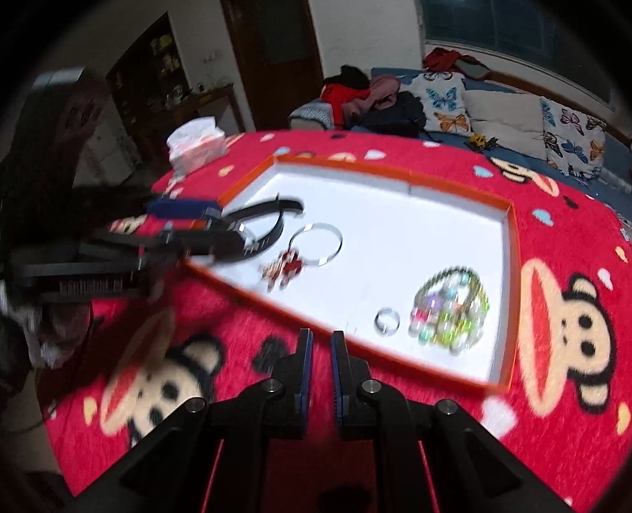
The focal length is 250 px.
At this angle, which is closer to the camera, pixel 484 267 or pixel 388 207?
pixel 484 267

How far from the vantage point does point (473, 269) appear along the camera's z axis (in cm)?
18.4

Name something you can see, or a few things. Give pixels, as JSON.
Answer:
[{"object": "red monkey-print cloth", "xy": [562, 242]}]

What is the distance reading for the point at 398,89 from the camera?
123.7 cm

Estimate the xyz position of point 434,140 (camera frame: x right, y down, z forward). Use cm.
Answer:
(64.1, -64.7, 115.0)

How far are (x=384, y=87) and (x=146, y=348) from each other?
1.63m

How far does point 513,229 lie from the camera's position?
6.97 inches

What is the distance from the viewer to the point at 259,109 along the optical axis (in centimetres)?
220.4

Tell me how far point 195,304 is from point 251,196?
160 millimetres

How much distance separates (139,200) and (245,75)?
100.66 inches

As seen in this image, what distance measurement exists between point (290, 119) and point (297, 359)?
137.7 cm

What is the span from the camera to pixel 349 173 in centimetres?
28.5

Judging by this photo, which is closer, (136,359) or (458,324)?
(458,324)

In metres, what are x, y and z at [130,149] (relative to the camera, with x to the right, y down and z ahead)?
(-3.221, -1.922, 3.163)

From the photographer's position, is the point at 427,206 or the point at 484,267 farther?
the point at 427,206

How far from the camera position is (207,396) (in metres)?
0.15

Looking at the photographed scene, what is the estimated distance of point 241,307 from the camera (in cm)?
20.0

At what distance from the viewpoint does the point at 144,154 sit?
3301mm
